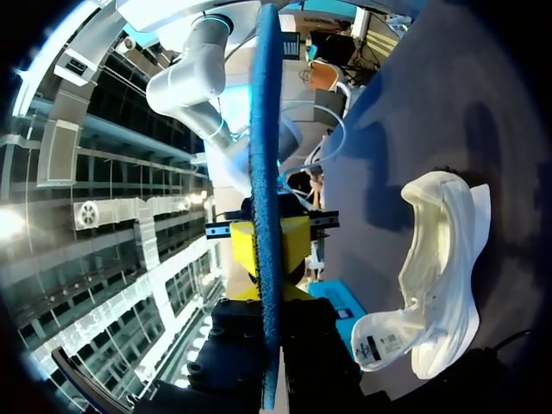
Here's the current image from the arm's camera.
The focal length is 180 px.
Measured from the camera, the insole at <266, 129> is 0.05m away.
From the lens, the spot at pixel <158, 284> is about 3.92m away.
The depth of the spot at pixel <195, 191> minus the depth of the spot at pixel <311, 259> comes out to 5.01m.
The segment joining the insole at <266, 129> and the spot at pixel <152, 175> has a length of 6.19m.
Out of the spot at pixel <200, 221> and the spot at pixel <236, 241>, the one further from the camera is the spot at pixel <200, 221>.
